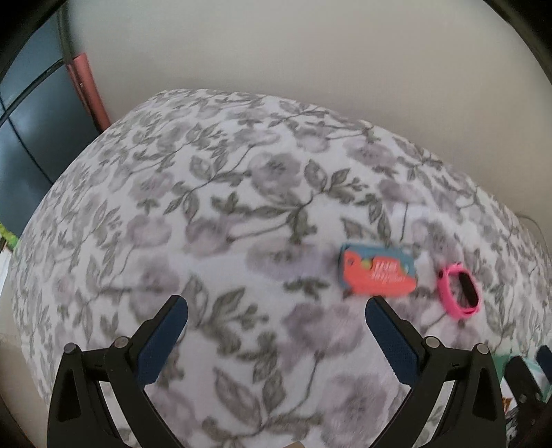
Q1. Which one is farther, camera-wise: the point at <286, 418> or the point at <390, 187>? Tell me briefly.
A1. The point at <390, 187> is deeper.

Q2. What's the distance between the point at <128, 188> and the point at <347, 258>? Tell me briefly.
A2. Close to 29.6 cm.

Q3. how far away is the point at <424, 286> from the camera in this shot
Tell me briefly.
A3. Roughly 16.6 cm from the viewpoint.

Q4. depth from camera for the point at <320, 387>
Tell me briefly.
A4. That's 13.3 cm.

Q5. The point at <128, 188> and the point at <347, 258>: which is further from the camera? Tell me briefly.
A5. Farther: the point at <128, 188>

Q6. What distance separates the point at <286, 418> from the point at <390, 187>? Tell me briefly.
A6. Close to 26.3 cm.

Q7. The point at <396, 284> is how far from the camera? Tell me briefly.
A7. Approximately 15.2 cm.

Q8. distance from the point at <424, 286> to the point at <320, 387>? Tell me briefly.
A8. My estimate is 13.4 cm.

